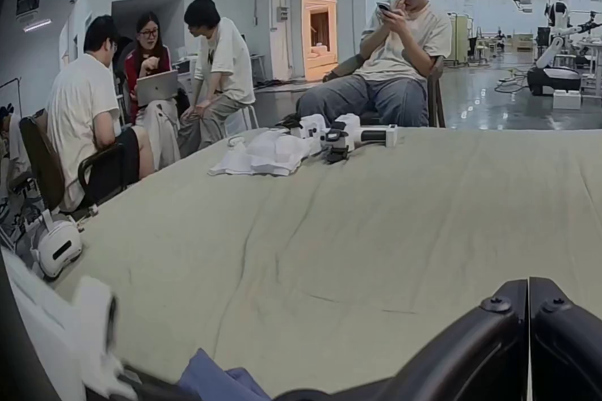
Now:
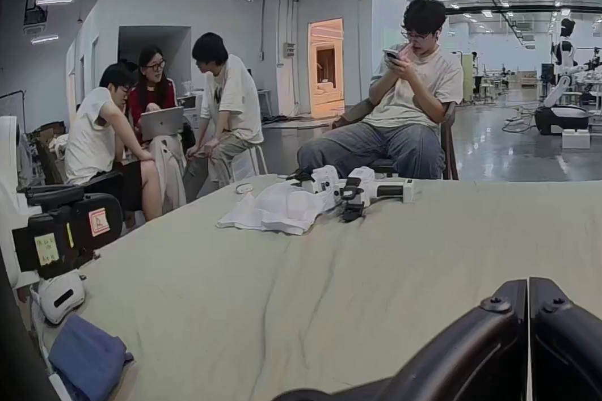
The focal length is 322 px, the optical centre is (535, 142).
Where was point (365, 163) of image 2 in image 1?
[351, 111]
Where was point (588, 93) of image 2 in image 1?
[582, 57]
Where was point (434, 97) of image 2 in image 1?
[423, 50]
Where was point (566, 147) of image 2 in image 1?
[557, 108]
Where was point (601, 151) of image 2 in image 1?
[591, 112]
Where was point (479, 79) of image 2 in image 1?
[474, 41]
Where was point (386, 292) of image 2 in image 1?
[360, 219]
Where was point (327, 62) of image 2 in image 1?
[321, 26]
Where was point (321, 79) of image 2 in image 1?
[315, 42]
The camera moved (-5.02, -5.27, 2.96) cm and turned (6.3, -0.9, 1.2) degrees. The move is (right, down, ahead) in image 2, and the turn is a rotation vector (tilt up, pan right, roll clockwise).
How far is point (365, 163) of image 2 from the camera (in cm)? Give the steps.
Same point in image 1: (351, 111)
Lens distortion: too large to triangulate
Estimated depth ≈ 131.0 cm
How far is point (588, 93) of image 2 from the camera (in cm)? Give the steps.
Same point in image 1: (582, 57)
Lens distortion: small
Corrected for the turn = (582, 57) rotated by (-6.3, 0.9, -1.2) degrees = (585, 93)
Shift in x = 585 − 588 = -3 px, too small to triangulate
Estimated depth ≈ 448.7 cm
